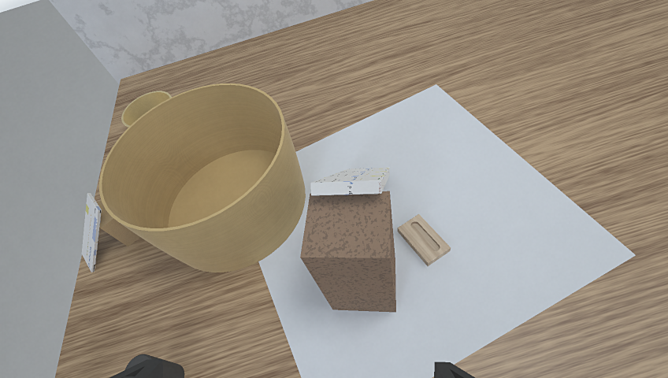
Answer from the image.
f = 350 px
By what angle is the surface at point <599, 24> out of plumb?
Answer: about 90°
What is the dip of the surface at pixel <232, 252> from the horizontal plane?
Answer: about 86°
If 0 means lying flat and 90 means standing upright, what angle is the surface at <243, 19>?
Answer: about 90°
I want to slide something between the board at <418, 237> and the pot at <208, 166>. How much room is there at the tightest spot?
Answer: about 142 millimetres
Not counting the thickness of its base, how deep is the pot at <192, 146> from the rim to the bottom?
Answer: about 135 millimetres
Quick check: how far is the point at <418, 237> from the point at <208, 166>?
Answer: about 380 millimetres
